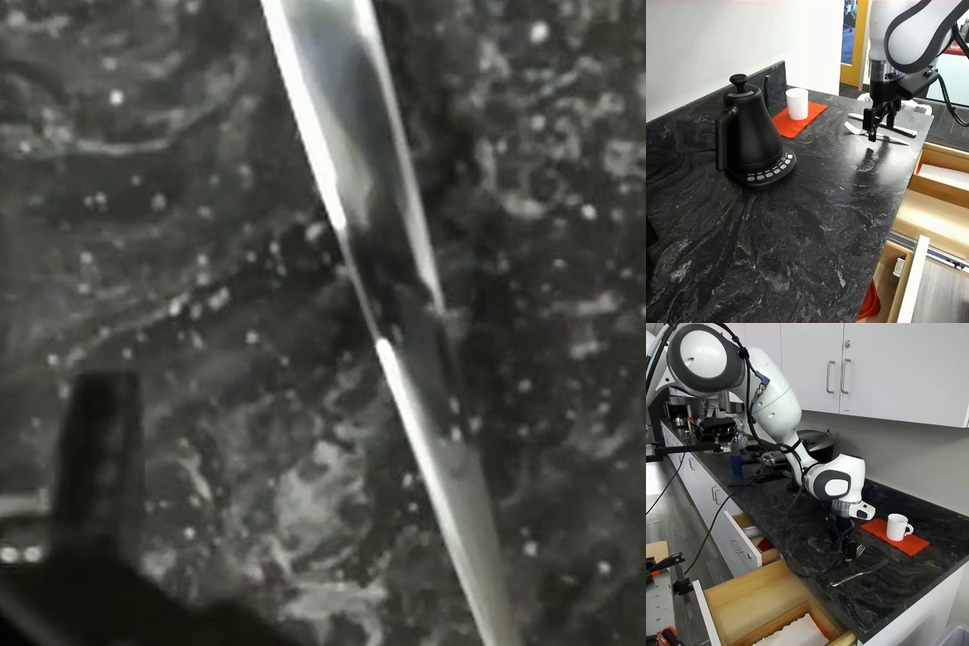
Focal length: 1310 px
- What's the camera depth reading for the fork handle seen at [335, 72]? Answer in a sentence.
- Along the camera's viewing axis, the fork handle seen at [335, 72] is 164 mm out.
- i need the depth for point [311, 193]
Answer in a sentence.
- Measured from the camera, point [311, 193] is 171 mm away.
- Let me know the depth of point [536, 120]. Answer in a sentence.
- Looking through the camera, point [536, 120] is about 168 mm away.
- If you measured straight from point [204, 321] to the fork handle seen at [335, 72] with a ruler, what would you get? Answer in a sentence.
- A string stretched from point [204, 321] to the fork handle seen at [335, 72] would measure 38 mm.
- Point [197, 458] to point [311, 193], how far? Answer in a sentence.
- The direct distance between point [197, 458] and point [311, 193] works out to 40 mm.
